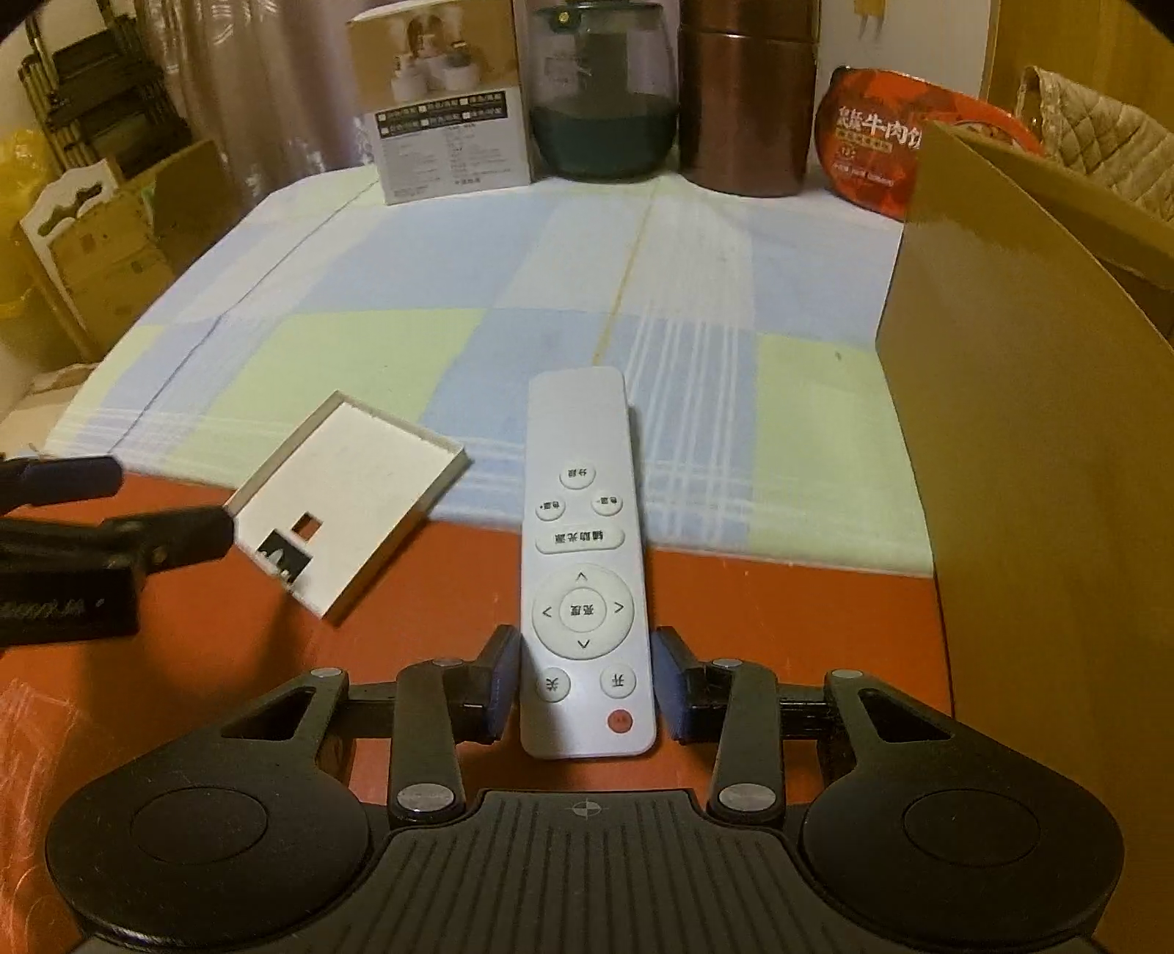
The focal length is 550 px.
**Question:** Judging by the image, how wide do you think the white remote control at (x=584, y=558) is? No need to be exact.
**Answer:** 33 mm

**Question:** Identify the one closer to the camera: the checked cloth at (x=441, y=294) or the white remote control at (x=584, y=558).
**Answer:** the white remote control

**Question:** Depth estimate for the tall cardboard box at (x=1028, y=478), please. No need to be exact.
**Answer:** 111 mm

